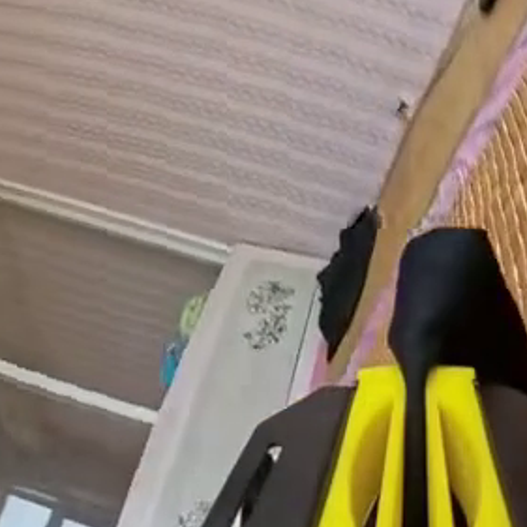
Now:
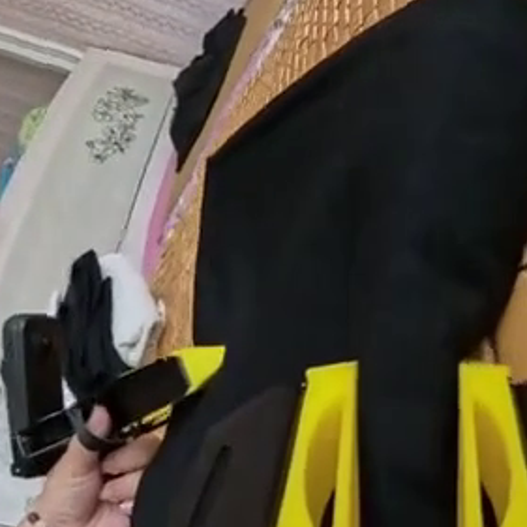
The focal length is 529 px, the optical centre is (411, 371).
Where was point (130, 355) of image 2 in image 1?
out of view
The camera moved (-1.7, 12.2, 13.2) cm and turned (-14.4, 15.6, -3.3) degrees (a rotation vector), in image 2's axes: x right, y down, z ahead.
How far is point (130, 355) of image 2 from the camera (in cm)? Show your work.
Match in image 1: out of view, so can't triangulate
Depth by eye: about 89.6 cm
